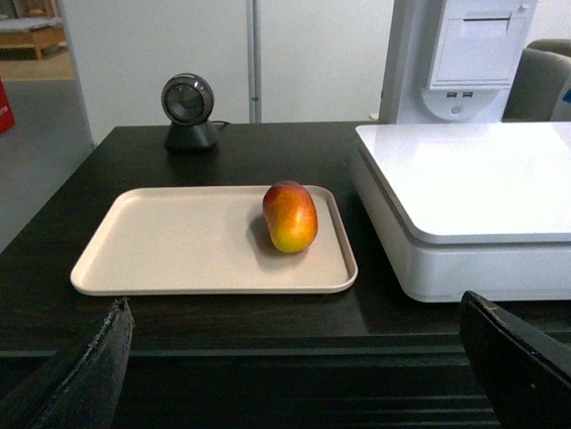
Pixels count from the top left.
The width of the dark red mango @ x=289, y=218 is 58 millimeters.
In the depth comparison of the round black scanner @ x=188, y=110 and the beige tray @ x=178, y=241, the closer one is the beige tray.
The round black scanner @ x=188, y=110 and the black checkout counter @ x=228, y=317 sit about 441 millimeters from each other.
